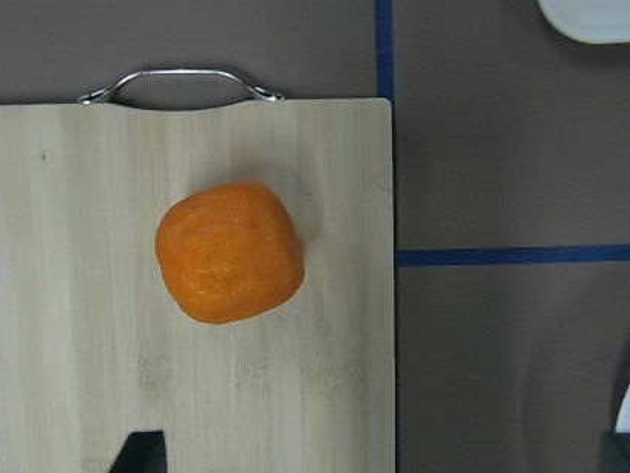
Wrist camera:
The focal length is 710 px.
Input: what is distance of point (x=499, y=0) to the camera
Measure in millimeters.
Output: around 357mm
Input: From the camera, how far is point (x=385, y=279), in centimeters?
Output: around 38.4cm
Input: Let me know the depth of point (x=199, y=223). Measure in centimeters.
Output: around 32.6cm
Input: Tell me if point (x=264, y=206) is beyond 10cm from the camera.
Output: yes
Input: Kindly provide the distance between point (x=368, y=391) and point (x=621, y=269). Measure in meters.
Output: around 0.154m
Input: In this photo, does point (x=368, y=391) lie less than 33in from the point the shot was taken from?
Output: yes
